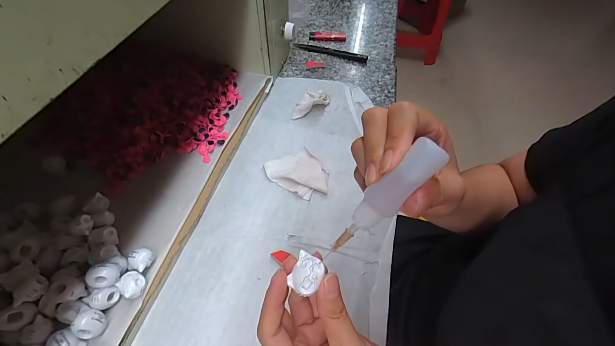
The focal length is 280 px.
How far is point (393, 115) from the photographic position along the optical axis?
0.565ft

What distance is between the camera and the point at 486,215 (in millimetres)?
295

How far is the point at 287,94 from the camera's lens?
0.49m

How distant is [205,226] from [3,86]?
23.3 cm

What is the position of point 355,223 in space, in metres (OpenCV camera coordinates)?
(0.030, 0.031, 0.177)

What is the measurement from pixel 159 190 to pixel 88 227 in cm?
8.6

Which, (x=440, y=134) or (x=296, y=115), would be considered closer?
(x=440, y=134)

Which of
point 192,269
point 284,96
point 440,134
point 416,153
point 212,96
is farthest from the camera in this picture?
point 284,96

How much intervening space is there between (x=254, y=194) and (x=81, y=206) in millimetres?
198

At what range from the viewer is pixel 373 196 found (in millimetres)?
165

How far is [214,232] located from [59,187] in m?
0.20

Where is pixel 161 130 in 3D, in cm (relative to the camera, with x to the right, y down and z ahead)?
(-20.1, -5.9, 38.3)

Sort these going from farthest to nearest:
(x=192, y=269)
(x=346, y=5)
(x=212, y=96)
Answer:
1. (x=346, y=5)
2. (x=212, y=96)
3. (x=192, y=269)

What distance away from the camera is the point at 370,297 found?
296 mm

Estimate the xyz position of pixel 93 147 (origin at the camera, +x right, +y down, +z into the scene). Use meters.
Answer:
(-0.286, -0.035, 0.371)

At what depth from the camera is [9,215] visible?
30.9cm

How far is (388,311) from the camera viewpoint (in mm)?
286

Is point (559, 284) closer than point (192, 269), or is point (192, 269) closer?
point (559, 284)

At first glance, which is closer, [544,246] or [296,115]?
[544,246]

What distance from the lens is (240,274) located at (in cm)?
30.2

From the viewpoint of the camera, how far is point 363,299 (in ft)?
0.97

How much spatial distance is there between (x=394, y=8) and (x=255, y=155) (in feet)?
2.13

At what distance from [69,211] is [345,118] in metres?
0.39
